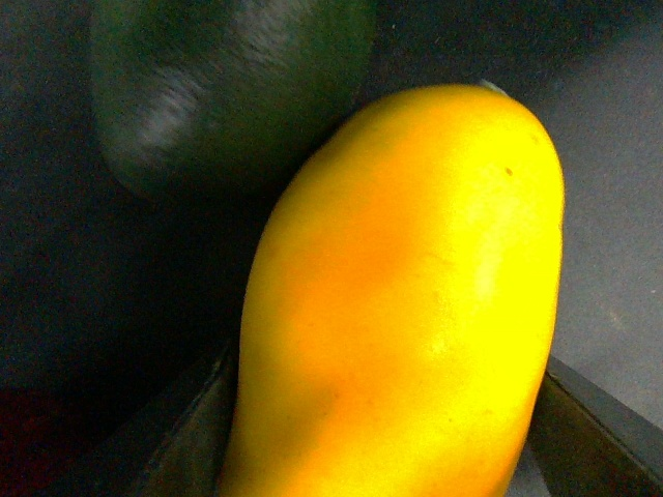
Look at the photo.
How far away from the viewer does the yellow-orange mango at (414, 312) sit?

Maybe 6.7 cm.

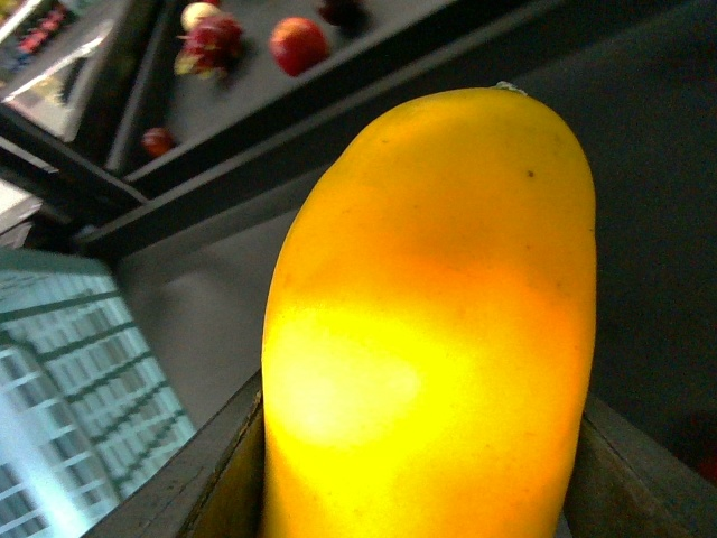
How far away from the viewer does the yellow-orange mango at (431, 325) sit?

Maybe 6.6 cm.

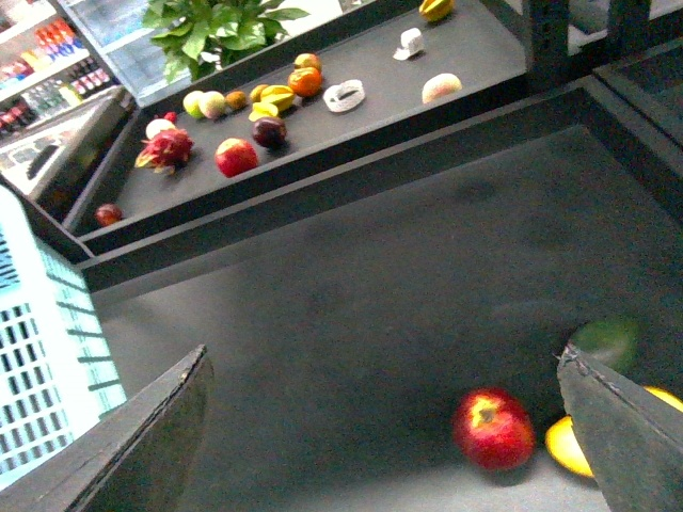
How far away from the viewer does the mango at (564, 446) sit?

Maybe 40.1 cm.

